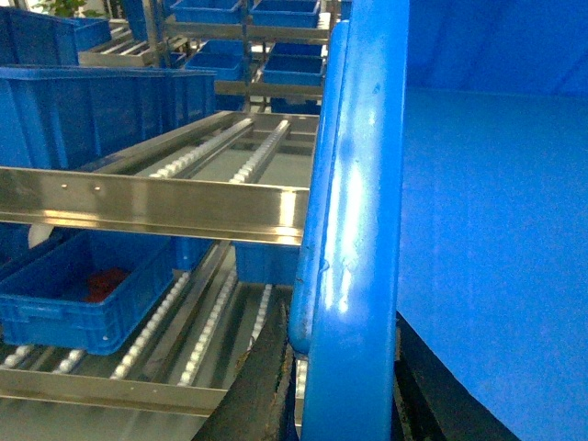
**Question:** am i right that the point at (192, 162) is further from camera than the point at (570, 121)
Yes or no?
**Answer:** yes

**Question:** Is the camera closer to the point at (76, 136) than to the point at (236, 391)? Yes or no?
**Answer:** no

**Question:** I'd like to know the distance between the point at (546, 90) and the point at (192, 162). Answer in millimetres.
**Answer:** 727 millimeters

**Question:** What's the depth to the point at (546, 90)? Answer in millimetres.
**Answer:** 275 millimeters

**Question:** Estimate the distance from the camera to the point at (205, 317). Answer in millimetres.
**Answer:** 1224 millimeters

